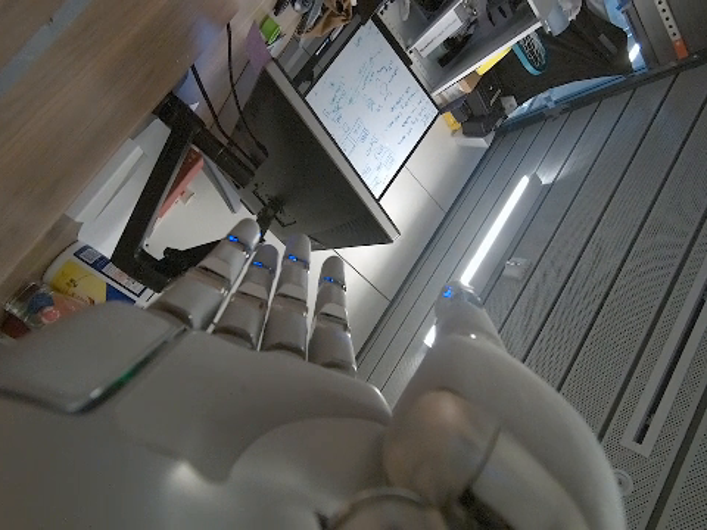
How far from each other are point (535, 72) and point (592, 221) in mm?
1085

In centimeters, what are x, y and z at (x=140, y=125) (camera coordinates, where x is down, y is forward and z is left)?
(-19.9, 50.8, 33.1)

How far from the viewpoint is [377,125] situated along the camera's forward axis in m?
2.265

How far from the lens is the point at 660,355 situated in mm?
1205

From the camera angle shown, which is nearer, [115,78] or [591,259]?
[115,78]

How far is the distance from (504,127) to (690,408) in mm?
2544

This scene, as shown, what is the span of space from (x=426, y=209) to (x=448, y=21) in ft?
3.988

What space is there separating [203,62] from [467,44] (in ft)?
7.699

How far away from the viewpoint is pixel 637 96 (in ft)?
6.845

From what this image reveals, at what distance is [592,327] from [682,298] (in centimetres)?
30.9

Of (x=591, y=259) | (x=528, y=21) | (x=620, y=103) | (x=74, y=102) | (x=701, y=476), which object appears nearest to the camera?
(x=74, y=102)

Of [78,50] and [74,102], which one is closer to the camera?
[78,50]

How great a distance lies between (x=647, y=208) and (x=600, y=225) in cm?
19.2

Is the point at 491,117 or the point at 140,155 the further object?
the point at 491,117

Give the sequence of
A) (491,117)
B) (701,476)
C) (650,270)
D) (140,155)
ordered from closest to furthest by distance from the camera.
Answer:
1. (140,155)
2. (701,476)
3. (650,270)
4. (491,117)

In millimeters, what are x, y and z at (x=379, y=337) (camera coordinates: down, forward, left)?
(523, 2507, -198)

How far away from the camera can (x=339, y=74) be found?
213.2cm

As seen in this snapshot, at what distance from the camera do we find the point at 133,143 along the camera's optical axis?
50.0 centimetres

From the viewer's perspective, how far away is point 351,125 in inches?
86.01

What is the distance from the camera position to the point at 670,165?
1.634 metres

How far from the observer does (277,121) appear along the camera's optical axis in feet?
2.026

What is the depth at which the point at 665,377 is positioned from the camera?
1.152 meters

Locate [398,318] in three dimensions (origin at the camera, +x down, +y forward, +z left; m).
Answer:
(0.384, 2.493, -0.343)
